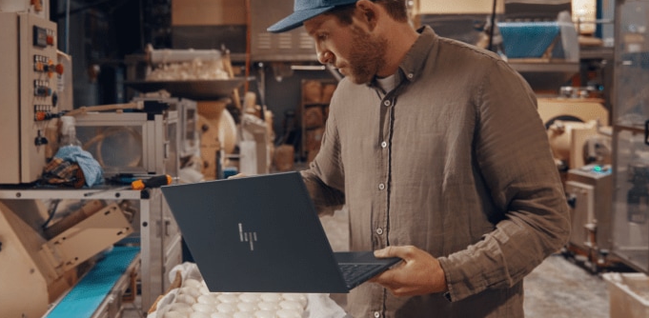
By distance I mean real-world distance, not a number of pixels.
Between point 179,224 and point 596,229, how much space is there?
5.29m

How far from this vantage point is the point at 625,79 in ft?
15.6

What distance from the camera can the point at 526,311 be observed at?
200 inches

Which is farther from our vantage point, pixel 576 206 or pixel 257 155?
pixel 257 155

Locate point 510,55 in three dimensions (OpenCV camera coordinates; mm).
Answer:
(2047, -1141, 7880)

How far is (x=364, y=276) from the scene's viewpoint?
1.28 m

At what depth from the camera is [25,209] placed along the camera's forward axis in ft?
8.89

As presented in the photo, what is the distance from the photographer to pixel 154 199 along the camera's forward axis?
8.41 ft

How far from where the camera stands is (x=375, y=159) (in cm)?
158

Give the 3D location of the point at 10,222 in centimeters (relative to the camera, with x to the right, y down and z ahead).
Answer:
(-112, 23, 248)

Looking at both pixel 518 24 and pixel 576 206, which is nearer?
pixel 576 206

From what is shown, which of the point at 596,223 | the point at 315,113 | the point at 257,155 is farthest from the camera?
the point at 315,113

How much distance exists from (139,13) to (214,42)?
116 centimetres

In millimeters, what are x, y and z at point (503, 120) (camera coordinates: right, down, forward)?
(355, -77, 1416)

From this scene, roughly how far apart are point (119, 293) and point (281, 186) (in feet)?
5.21

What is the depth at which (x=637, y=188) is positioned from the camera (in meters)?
4.83

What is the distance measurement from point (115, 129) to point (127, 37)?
7133 millimetres

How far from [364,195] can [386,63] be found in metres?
0.30

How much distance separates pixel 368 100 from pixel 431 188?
0.27 m

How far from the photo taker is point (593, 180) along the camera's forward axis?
6071 mm

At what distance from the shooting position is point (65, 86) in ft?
11.8

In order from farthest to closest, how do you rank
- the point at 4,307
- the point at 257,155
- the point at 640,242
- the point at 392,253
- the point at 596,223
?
the point at 257,155 > the point at 596,223 > the point at 640,242 > the point at 4,307 > the point at 392,253

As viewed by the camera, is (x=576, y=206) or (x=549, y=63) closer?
(x=576, y=206)
